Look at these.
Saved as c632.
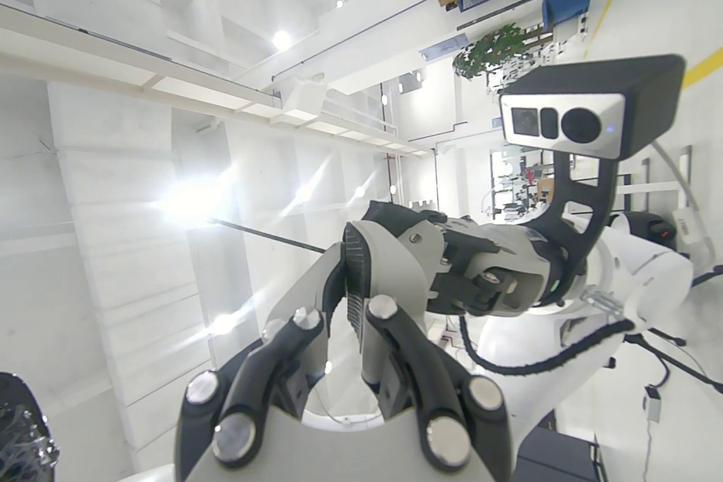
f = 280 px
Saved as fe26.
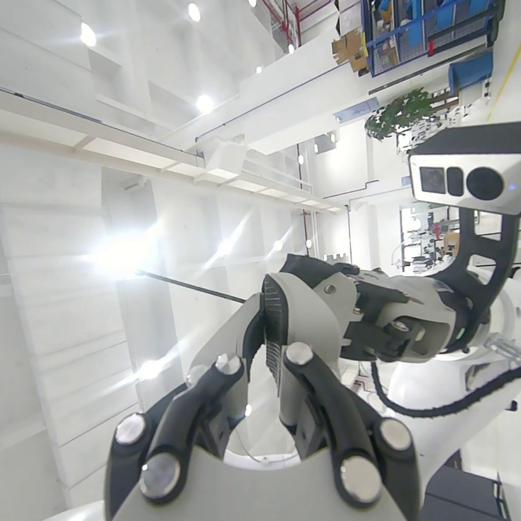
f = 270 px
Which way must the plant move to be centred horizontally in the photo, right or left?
left
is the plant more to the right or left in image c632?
right
